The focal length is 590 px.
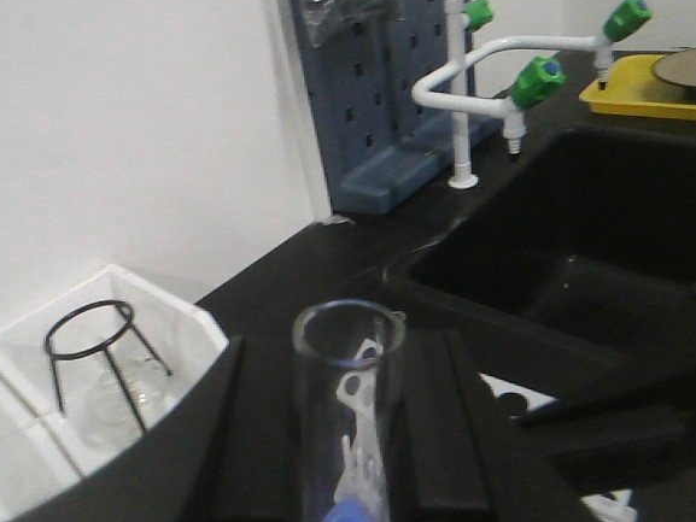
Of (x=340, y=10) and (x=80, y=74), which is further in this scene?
(x=340, y=10)

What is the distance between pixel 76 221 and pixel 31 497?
27.8 centimetres

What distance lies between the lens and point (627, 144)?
3.152ft

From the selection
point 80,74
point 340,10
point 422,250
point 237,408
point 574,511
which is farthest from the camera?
point 422,250

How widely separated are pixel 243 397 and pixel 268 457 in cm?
1.4

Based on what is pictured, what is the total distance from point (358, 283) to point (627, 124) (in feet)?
1.88

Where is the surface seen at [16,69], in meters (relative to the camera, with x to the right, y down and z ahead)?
(-0.318, -0.184, 0.557)

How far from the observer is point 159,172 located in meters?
0.70

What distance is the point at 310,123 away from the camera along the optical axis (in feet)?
2.78

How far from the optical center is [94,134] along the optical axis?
2.072ft

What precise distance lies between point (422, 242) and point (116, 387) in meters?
0.43

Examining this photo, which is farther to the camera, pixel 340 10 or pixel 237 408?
pixel 340 10

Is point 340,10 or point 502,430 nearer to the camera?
point 502,430

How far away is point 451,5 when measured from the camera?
0.78 metres

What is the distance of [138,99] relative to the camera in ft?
2.16

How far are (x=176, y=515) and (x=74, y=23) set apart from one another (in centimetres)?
63.9

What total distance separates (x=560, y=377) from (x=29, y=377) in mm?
509

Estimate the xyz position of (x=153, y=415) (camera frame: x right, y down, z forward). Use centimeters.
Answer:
(-19.3, 15.3, 59.9)

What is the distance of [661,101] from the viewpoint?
3.270 ft

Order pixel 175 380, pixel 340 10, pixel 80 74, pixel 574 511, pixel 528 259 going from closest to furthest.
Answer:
pixel 574 511 → pixel 80 74 → pixel 175 380 → pixel 340 10 → pixel 528 259

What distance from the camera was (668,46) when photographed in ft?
4.06

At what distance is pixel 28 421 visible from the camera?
0.48 m

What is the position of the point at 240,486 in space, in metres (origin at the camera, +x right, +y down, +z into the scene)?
(-0.014, 0.029, 0.078)
